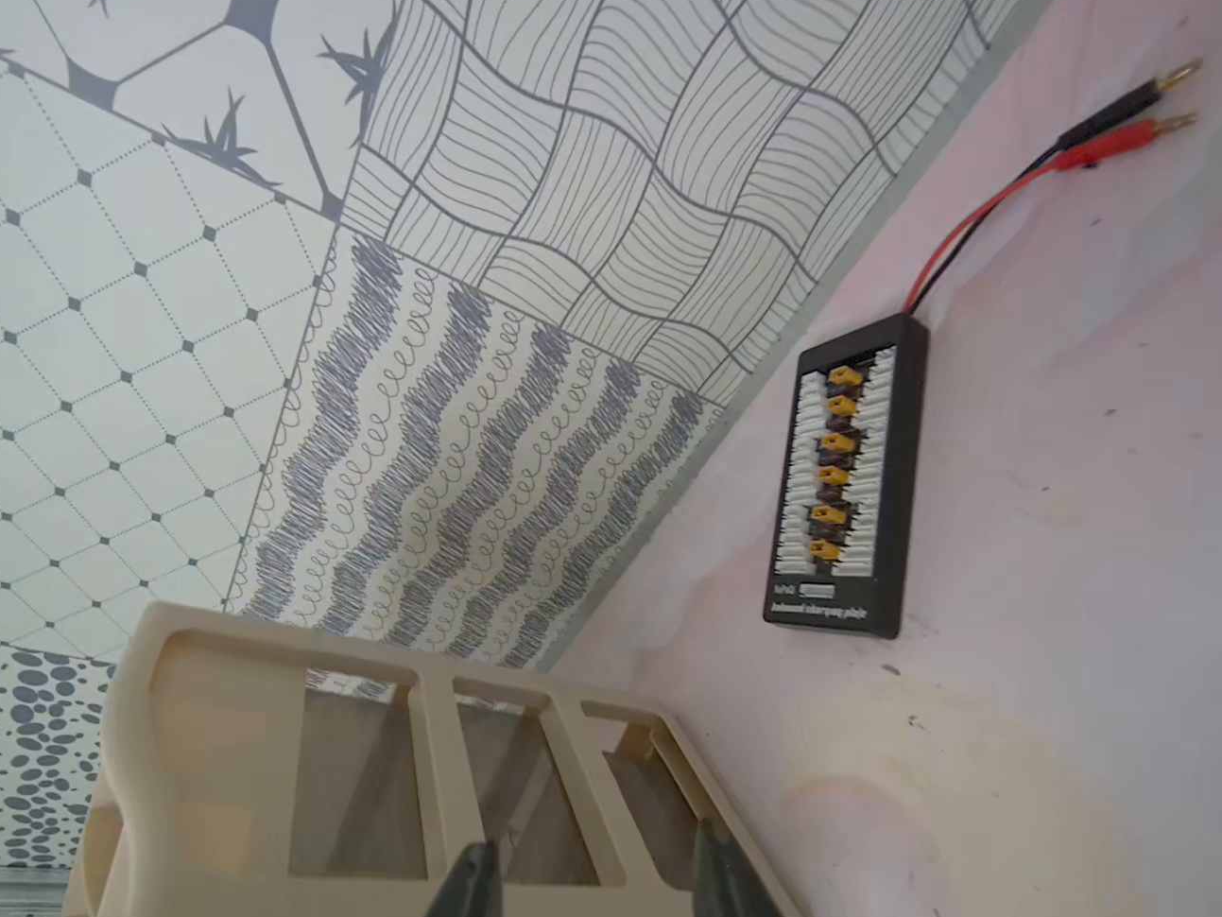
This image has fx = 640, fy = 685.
Could you tell me how long the black connector board is in the real world? I need it in millimeters. No need to be exact.
Approximately 143mm

How much distance separates the camera from the black connector board? I need it in millimeters. No need to be exact.
Approximately 317mm

For a 50mm opening, is the black connector board narrow enough?
No

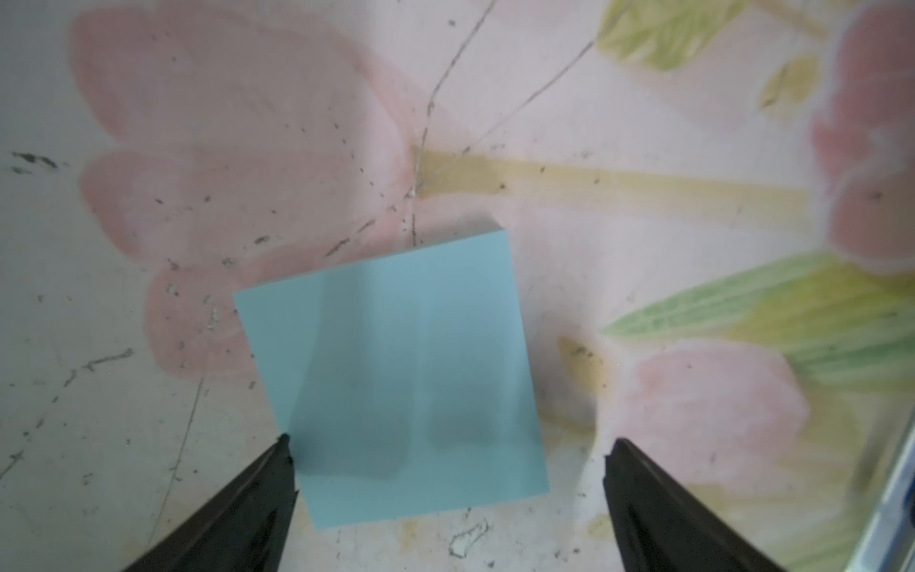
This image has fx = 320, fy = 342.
How much distance separates the camera from the light blue sticky note? I need it in millimeters. No need to be exact.
Approximately 90mm

For a 100mm opening, is the light blue sticky note narrow enough?
Yes

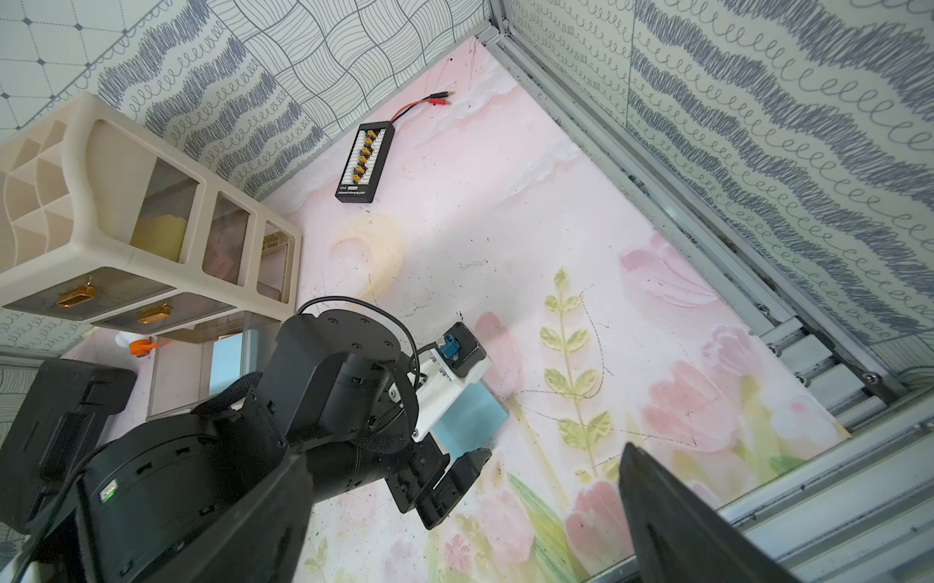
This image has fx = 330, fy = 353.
How much distance separates the camera from the cream organizer? I need it in millimeters. No need to be exact.
Approximately 339mm

